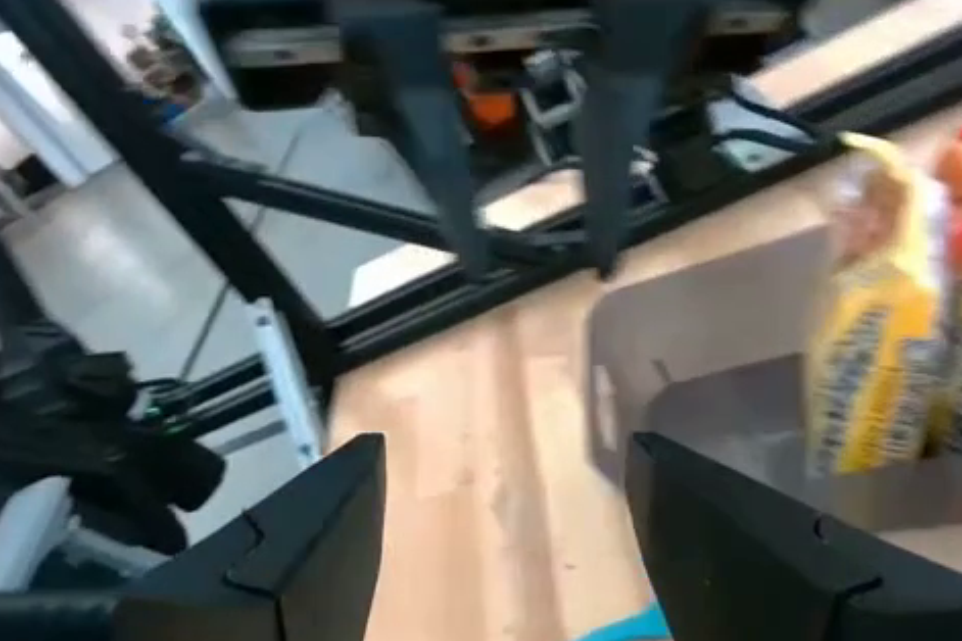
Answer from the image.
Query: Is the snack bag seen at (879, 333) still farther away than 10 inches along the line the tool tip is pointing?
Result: no
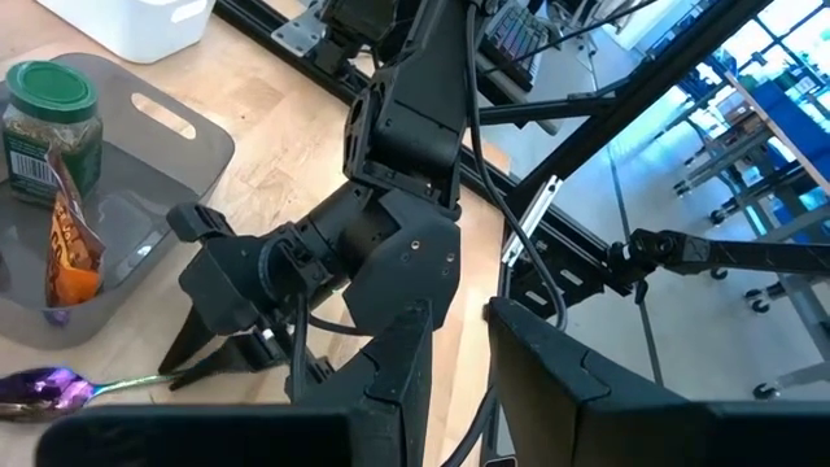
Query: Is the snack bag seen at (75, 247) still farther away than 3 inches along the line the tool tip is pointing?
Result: yes
